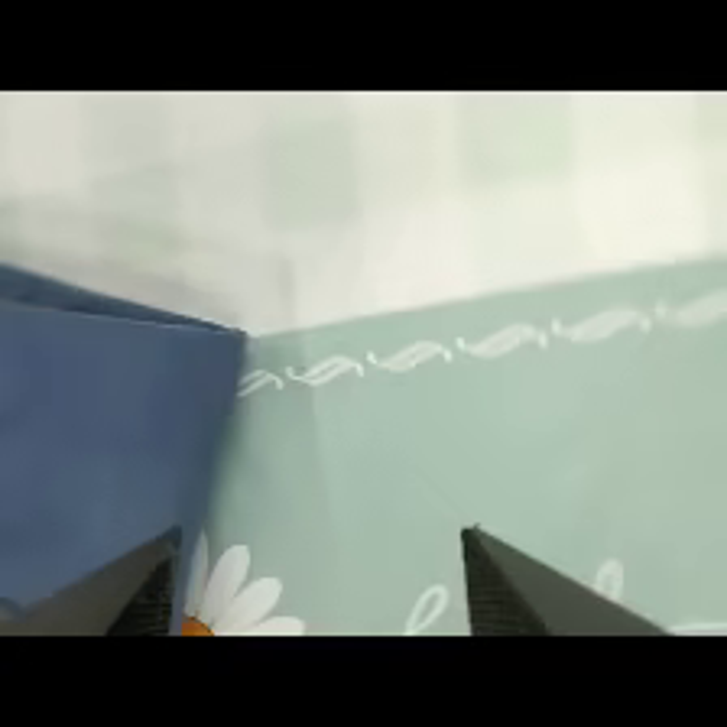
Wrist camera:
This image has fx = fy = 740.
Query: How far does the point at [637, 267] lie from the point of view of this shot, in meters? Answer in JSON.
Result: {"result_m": 0.268}
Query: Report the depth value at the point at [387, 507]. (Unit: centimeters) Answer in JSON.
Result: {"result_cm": 31.0}
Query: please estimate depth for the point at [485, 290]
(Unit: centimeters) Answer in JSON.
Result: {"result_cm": 28.8}
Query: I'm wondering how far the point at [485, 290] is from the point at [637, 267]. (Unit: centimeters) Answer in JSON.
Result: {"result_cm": 5.4}
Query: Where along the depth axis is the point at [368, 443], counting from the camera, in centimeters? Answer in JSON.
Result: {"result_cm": 31.0}
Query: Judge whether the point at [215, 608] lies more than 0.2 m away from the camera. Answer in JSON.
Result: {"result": true}
